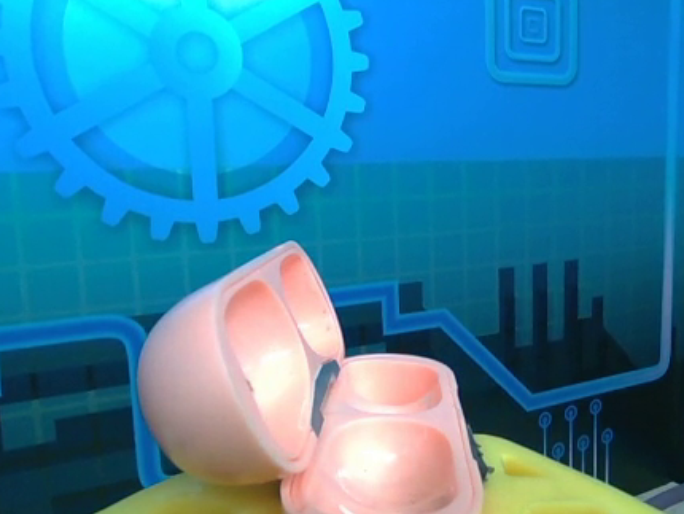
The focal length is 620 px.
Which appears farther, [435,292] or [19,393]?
[435,292]

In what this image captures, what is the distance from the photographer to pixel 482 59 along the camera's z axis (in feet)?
1.91

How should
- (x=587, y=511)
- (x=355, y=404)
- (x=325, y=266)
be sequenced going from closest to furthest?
(x=587, y=511)
(x=355, y=404)
(x=325, y=266)

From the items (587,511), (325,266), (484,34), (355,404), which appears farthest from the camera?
(484,34)

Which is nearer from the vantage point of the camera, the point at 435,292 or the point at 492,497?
the point at 492,497

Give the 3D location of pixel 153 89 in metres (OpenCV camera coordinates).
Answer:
(-0.141, -0.126, 0.471)

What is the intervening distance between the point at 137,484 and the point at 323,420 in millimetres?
470

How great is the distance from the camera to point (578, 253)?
653 mm

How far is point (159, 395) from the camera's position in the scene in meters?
0.06

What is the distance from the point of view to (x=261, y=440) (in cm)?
6.1

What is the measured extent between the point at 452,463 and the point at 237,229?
0.45 meters

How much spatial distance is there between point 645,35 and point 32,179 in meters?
0.62

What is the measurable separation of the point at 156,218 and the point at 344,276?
165 mm

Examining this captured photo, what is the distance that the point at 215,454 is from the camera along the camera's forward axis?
62 millimetres

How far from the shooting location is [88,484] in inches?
18.79

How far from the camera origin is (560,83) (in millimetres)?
621

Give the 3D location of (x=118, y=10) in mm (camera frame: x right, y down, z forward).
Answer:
(-163, -180, 456)

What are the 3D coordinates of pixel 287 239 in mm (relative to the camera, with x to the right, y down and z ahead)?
(-45, -15, 522)

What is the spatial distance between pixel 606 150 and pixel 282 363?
659 mm

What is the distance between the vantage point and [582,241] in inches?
25.74

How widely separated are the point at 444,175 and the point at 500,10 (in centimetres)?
17.1

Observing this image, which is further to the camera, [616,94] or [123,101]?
[616,94]

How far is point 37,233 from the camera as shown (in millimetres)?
449
